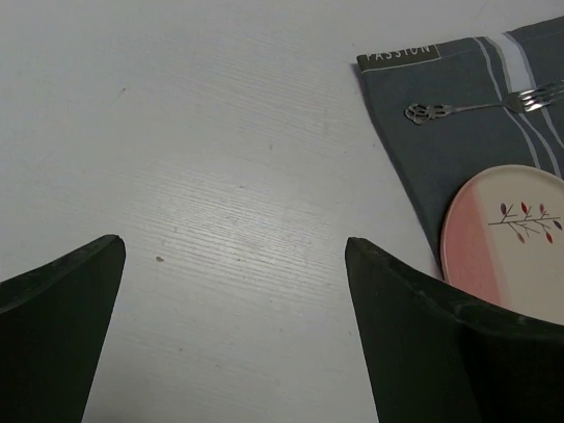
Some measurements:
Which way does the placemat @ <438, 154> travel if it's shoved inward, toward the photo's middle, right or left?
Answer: Left
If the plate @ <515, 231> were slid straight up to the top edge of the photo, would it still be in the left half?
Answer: No
